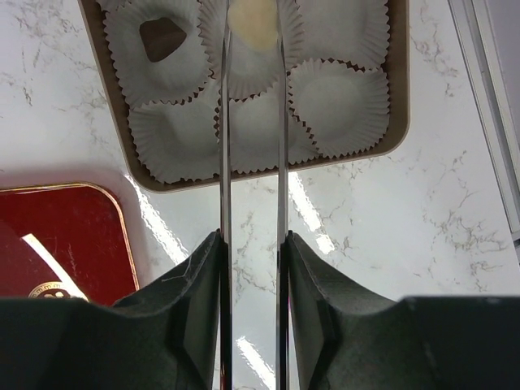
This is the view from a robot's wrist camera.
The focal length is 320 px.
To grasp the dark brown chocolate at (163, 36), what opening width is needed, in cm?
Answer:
2.7 centimetres
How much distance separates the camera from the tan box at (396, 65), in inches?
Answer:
8.2 inches
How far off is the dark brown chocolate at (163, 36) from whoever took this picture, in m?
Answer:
0.207 metres
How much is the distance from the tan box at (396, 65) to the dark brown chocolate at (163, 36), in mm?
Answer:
154 millimetres
